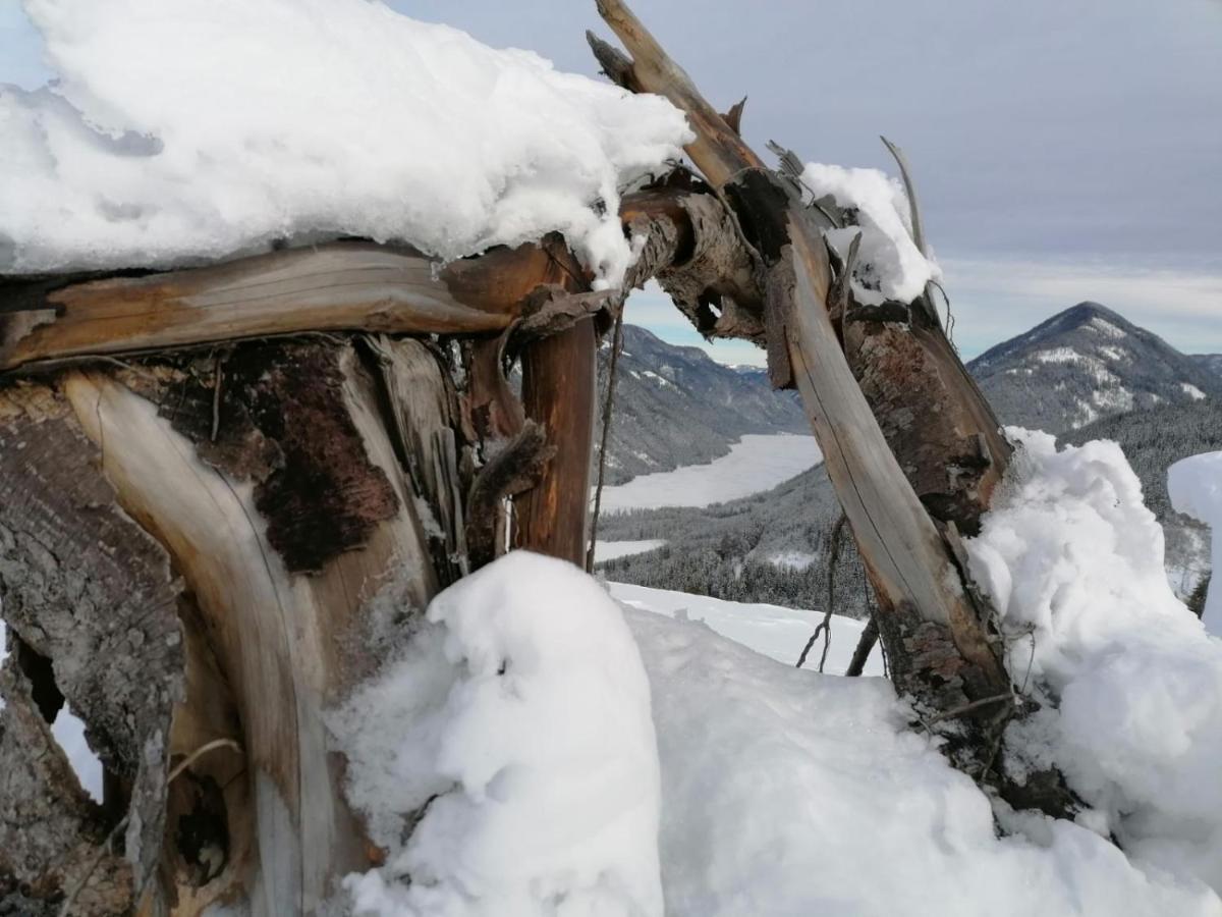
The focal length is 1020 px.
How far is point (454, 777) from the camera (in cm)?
162.4
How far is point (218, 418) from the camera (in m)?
1.699
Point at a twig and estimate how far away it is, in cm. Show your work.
Position in the image: (605, 435)
Edges: (588, 573), (622, 304)
Apparent size = sqrt((622 - 588)**2 + (573 - 304)**2) = 271 px
True size ~ 54.7 cm
Distance from the camera = focal length * true size / apparent size = 1020 * 54.7 / 271 = 205.9 cm
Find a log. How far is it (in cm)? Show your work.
Position in the image: (566, 434)
Edges: (554, 556), (568, 329)
Apparent size = sqrt((568 - 554)**2 + (556 - 329)**2) = 227 px
True size ~ 42.8 cm
Distance from the camera = focal length * true size / apparent size = 1020 * 42.8 / 227 = 192.3 cm
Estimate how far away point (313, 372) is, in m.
1.719
